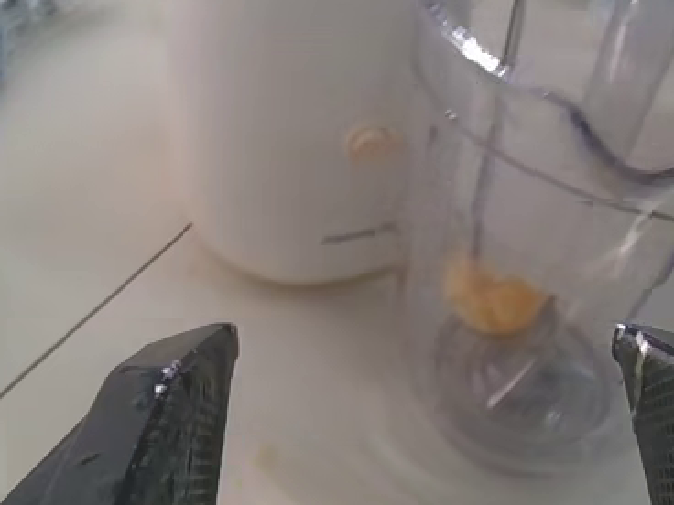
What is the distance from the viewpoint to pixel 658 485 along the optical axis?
3.42 inches

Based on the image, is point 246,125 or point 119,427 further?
point 246,125

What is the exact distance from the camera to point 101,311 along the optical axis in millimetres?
322

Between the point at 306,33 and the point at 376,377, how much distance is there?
142mm

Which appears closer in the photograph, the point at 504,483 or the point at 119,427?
the point at 119,427

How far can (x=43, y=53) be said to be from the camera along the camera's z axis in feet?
1.465

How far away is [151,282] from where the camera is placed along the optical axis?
0.334 metres

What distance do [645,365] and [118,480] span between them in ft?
0.213

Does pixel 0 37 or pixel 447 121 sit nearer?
pixel 447 121

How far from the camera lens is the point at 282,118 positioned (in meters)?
0.269

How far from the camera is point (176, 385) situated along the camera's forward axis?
0.248 ft

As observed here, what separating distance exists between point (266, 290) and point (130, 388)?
259 mm

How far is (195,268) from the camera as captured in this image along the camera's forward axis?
0.341 m

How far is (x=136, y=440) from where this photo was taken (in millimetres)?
67

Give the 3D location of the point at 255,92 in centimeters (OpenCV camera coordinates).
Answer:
(-2.9, -5.8, 26.5)

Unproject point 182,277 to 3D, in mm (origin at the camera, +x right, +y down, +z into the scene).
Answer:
(-72, 12, 337)

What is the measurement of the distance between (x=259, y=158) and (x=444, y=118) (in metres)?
0.128
